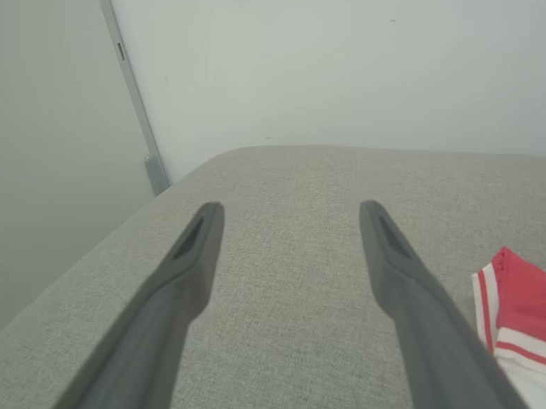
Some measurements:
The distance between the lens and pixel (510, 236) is 28.1 centimeters.
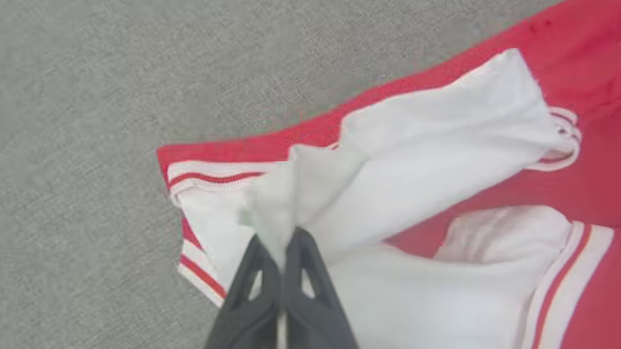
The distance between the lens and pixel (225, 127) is 23.3 centimeters.
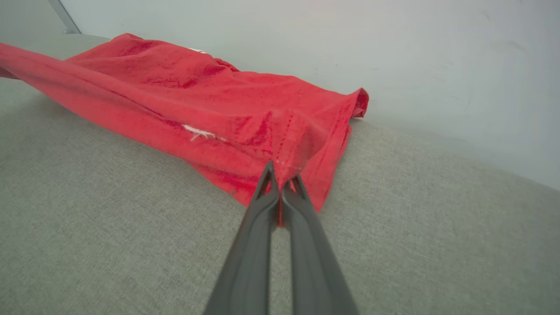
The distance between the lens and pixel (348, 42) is 37.3 centimeters.
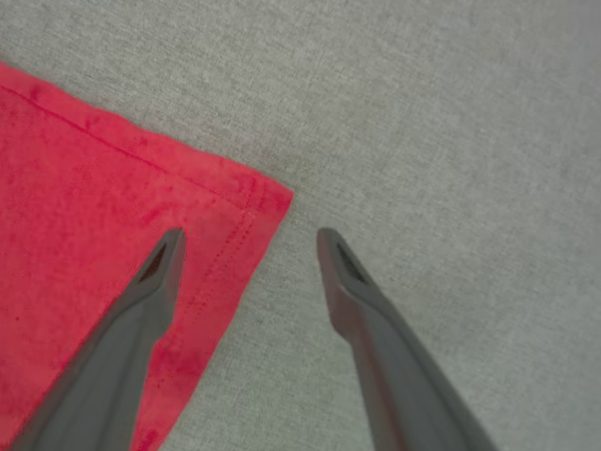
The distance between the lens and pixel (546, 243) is 18.6 centimeters.
